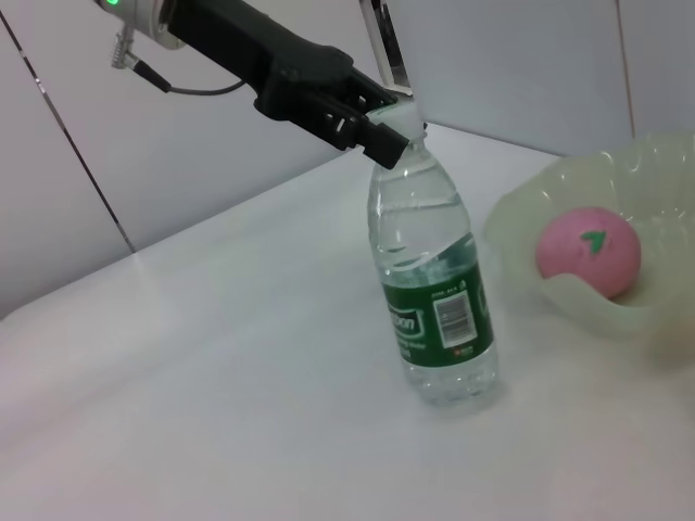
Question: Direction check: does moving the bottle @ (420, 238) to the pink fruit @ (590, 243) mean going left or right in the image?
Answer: Right

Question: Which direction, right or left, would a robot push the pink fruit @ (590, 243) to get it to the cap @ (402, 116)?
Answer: Left

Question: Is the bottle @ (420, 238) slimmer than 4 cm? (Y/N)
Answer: N

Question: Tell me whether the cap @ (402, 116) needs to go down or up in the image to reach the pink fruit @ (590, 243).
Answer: Down

